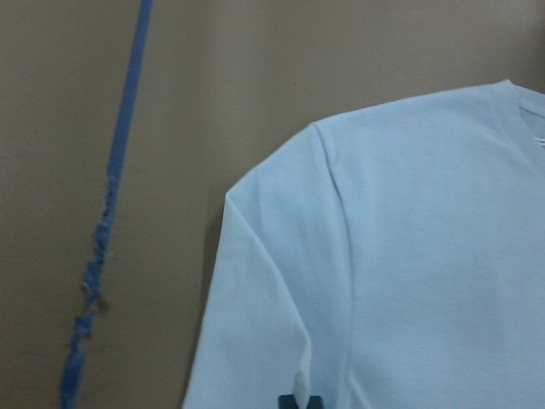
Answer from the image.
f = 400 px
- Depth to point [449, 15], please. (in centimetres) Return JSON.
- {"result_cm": 33.9}
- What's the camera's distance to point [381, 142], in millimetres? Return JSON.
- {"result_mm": 284}
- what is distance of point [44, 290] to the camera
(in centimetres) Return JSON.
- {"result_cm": 23.1}
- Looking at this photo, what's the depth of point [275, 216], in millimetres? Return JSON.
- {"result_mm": 257}
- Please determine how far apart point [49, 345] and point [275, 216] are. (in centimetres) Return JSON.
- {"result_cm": 14.9}
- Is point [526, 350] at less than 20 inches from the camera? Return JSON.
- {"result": true}
